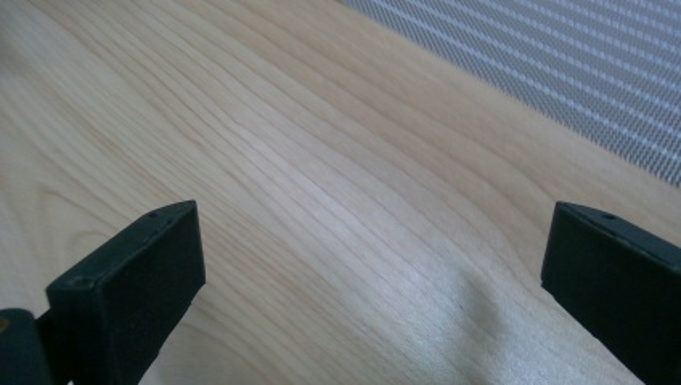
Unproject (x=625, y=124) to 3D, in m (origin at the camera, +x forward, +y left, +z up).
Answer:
(0.149, -0.123, 0.029)

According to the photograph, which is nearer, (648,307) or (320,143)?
(648,307)

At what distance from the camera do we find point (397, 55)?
0.563ft

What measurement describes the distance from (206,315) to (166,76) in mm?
118

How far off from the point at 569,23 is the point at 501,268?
0.464 feet

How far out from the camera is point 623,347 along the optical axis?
66 mm

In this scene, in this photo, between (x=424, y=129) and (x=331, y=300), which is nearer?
(x=331, y=300)

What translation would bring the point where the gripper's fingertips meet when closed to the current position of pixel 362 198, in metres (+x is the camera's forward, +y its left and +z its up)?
(0.024, 0.000, 0.004)

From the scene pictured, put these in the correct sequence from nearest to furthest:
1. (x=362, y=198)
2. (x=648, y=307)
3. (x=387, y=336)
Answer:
(x=648, y=307)
(x=387, y=336)
(x=362, y=198)

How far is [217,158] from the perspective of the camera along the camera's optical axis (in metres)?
0.146

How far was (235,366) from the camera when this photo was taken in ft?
0.360

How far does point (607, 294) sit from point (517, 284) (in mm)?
54

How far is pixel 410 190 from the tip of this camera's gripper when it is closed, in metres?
0.032

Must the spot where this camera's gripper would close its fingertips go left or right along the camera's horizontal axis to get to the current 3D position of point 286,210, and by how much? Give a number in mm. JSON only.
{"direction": "left", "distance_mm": 29}

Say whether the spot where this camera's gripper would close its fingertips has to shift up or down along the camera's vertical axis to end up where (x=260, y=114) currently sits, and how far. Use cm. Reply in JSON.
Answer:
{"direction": "up", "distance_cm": 4.1}

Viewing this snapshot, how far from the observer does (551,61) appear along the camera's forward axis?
0.167 metres

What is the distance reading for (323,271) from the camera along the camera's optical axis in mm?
124

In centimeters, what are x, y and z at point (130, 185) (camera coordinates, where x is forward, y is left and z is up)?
(14.1, 8.5, 0.3)

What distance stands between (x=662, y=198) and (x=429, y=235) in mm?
92

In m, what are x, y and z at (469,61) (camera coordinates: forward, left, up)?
(0.168, -0.063, 0.063)

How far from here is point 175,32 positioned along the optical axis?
0.184 metres

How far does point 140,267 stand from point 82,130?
0.425ft

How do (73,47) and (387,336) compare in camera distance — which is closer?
(387,336)

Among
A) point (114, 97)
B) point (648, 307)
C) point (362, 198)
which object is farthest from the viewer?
point (114, 97)

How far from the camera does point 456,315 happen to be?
11.6 centimetres

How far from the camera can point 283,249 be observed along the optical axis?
0.127 m

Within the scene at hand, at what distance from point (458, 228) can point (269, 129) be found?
3.49 inches
